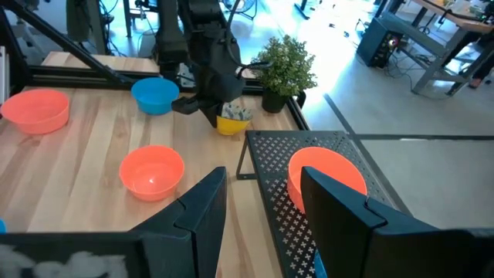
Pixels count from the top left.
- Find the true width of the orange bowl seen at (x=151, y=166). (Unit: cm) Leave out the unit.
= 11.2
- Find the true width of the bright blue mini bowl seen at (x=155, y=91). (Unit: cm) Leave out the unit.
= 11.3
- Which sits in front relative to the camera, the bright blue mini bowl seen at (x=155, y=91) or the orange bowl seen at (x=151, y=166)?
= orange bowl
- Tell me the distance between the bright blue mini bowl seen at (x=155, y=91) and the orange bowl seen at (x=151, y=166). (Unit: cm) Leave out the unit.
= 25.8
